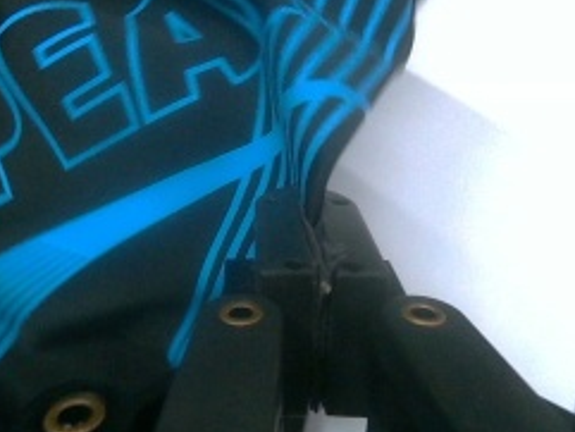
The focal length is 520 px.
distance from the spot at (x=430, y=361) to the printed fabric located at (x=41, y=122): 6.4 inches
viewer distance to the printed fabric located at (x=41, y=122): 7.0 inches
depth at the spot at (x=180, y=235): 6.3 inches
viewer distance to the spot at (x=223, y=361): 2.5 inches
